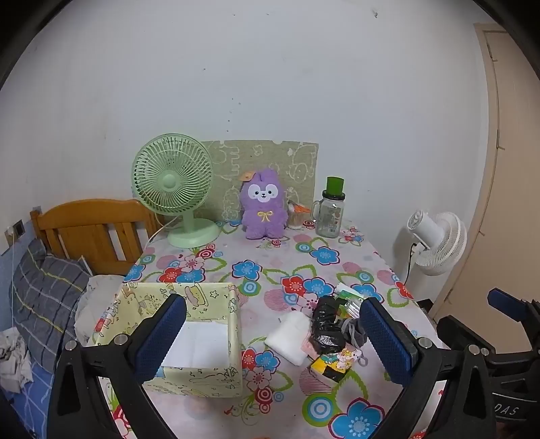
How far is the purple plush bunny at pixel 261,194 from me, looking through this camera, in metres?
0.618 metres.
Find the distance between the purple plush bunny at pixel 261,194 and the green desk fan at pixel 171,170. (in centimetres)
28.0 centimetres.
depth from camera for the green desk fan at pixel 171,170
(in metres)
0.424 metres.
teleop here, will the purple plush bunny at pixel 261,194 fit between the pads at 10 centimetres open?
No.
